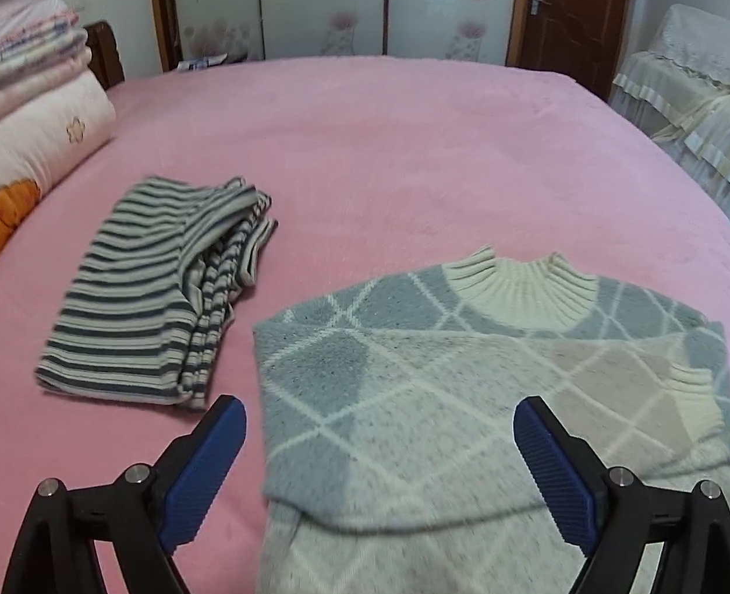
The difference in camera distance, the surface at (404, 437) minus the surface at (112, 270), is -3.2 inches.
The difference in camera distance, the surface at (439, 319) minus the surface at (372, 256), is -2.7 inches.
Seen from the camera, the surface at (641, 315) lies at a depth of 11.3 inches.
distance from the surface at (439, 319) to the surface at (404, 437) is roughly 4.3 inches
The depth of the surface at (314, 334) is 10.9 inches.
